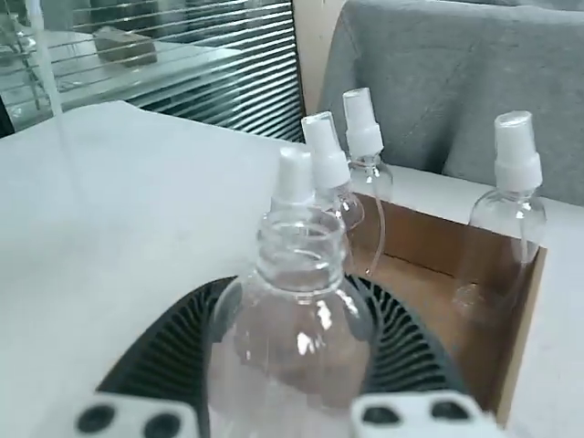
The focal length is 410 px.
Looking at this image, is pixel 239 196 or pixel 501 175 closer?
pixel 501 175

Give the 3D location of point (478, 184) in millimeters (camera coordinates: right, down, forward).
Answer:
(201, -39, 463)

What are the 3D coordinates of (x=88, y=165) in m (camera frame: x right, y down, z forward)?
(-0.256, -0.065, 0.502)

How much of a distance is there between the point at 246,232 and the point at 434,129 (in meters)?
0.271

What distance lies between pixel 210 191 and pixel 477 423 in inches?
15.94

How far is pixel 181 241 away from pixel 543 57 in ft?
1.255

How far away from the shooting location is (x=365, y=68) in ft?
1.694

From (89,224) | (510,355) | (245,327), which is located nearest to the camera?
(245,327)

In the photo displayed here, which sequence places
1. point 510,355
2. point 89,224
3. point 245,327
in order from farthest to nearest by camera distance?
point 89,224, point 510,355, point 245,327

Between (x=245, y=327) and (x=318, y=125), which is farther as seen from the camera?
(x=318, y=125)

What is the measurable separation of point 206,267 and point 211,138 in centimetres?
27.6

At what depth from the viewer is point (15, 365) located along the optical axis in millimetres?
267

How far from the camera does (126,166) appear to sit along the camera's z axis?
1.638 ft

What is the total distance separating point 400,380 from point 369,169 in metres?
0.212

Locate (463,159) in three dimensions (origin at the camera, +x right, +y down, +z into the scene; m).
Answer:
(0.192, -0.070, 0.484)

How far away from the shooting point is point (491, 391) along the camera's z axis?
0.802ft

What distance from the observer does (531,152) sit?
22.3 cm

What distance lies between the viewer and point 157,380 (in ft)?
0.276

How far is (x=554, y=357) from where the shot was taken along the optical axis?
271 millimetres

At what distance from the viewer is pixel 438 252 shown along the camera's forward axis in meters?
0.332

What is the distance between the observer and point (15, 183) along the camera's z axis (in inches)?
18.31

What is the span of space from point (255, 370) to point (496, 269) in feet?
0.741

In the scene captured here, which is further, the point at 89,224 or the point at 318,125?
the point at 89,224
